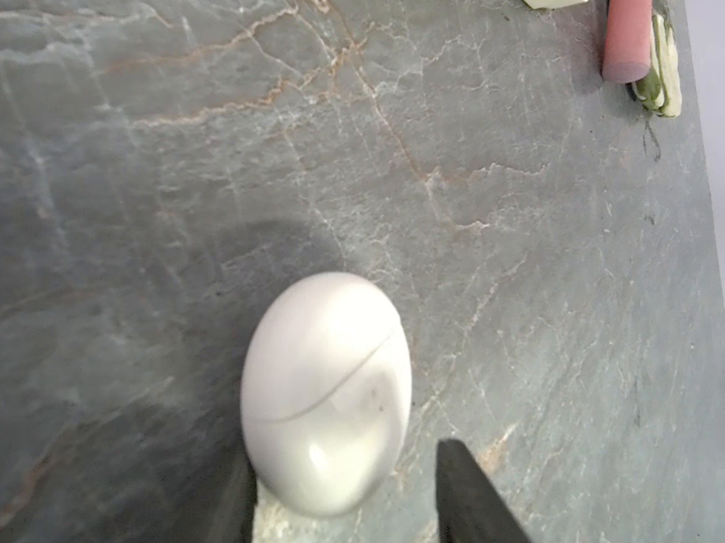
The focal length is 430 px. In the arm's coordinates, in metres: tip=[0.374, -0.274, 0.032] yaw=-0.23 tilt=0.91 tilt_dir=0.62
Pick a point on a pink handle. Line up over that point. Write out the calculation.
Pink handle: pixel (627, 42)
Where the gripper would land: (334, 469)
Gap right in the image ≈ 0.235 m
Gap up in the image ≈ 0.185 m
Image right, in the arm's axes = (cos(yaw), sin(yaw)) = (cos(-0.23), sin(-0.23)) = (0.974, -0.228)
Image up, in the arm's axes = (-sin(yaw), cos(yaw)) = (0.228, 0.974)
Move = gap right × image right + gap up × image up = 0.235 × (0.974, -0.228) + 0.185 × (0.228, 0.974) = (0.271, 0.127) m
Target = tip + move = (0.374, -0.274) + (0.271, 0.127) = (0.645, -0.147) m
Length of the move = √(0.271² + 0.127²) = 0.299 m
Lined up before moving (within 0.02 m)? 0.299 ≥ 0.02, so no
